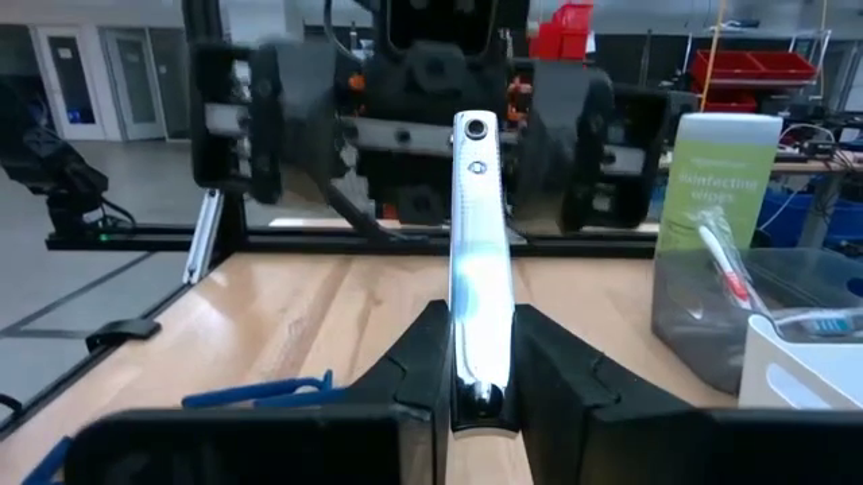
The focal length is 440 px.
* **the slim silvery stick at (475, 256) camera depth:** 0.109 m
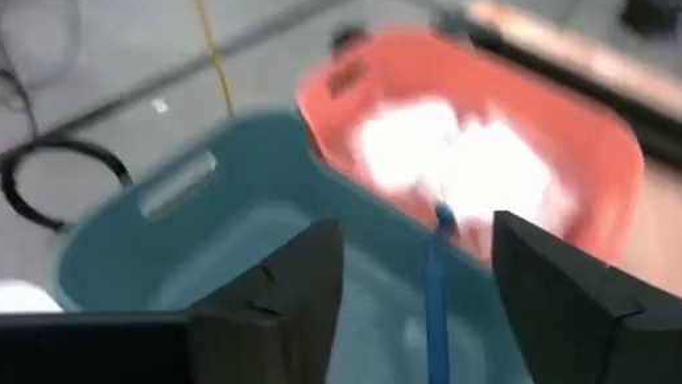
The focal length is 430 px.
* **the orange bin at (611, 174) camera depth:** 0.273 m
